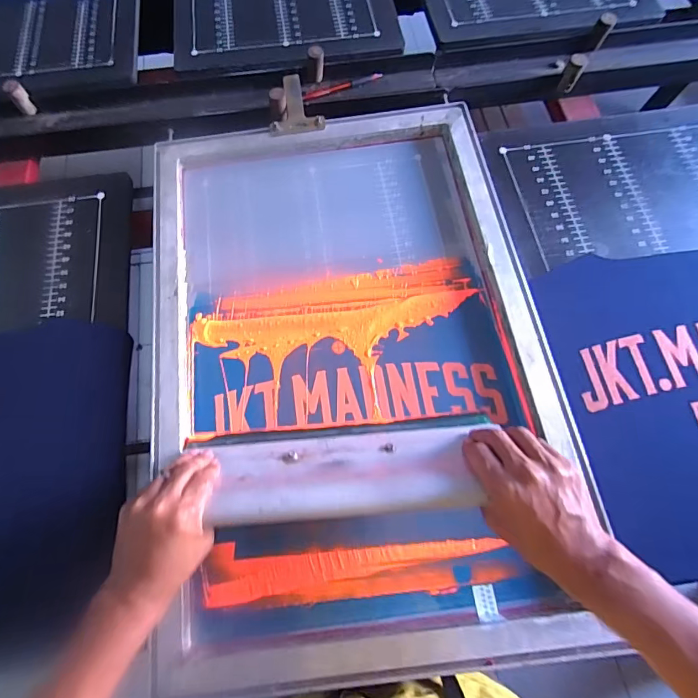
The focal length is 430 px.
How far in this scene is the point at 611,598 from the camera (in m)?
0.379

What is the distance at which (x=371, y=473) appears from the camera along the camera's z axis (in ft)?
1.446

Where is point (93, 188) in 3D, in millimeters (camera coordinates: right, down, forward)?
(-380, -238, 571)

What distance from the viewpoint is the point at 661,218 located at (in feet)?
2.073

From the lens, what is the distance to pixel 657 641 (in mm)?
362

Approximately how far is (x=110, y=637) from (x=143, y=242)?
458mm

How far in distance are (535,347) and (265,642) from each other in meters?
0.424

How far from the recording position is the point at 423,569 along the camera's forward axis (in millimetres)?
502

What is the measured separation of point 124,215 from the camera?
1.884 ft

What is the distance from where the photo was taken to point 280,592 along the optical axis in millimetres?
479

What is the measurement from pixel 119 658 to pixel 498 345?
484 mm

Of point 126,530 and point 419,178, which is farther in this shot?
point 419,178

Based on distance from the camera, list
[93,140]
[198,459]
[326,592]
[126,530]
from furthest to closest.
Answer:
[93,140] → [326,592] → [198,459] → [126,530]

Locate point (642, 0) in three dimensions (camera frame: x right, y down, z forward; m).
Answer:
(0.503, -0.608, 0.744)

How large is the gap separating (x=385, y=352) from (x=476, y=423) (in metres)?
0.127

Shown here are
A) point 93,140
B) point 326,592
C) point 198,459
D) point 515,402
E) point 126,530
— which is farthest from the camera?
point 93,140

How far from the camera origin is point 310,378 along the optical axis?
0.535 meters

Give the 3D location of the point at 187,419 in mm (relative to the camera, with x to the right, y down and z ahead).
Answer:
(-197, 81, 509)

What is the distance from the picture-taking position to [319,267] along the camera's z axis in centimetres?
56.8

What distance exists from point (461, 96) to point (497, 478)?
54.9 centimetres

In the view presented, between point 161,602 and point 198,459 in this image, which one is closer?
point 161,602

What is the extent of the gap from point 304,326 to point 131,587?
315 millimetres

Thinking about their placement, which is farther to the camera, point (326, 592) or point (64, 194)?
point (64, 194)
